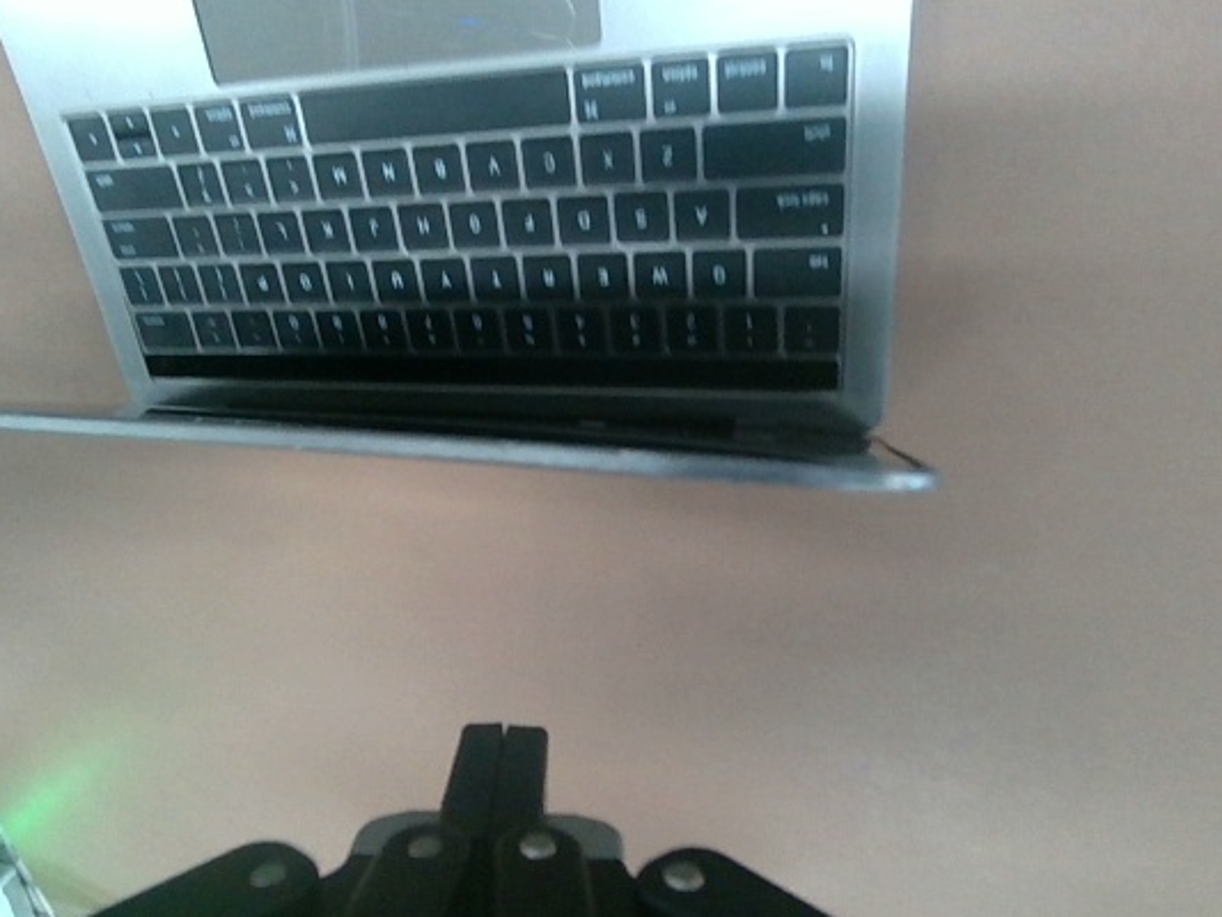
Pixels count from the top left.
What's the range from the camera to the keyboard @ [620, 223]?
roughly 28.1cm
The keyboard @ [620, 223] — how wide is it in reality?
roughly 10.3cm
